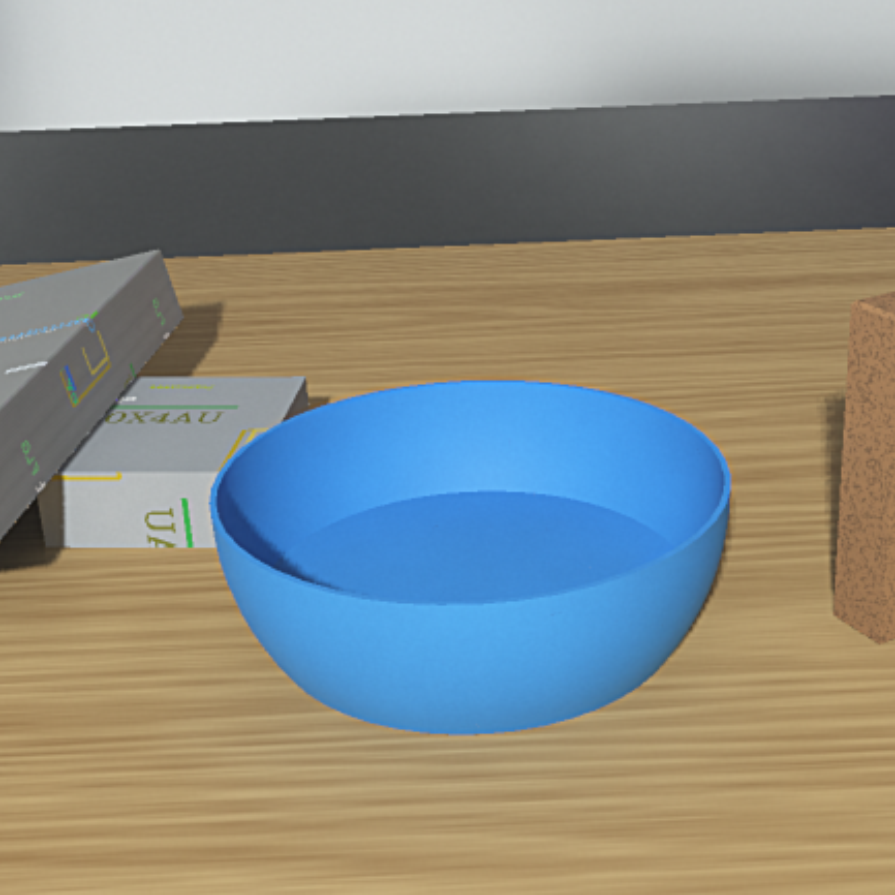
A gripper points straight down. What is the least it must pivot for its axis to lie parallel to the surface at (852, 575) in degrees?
0 degrees

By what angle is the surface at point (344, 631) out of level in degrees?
84 degrees

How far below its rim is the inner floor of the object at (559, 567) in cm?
2.5 cm

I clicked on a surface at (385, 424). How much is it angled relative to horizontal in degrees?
84 degrees

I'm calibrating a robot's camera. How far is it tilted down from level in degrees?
24 degrees

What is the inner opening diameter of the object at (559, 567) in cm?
10.0 cm

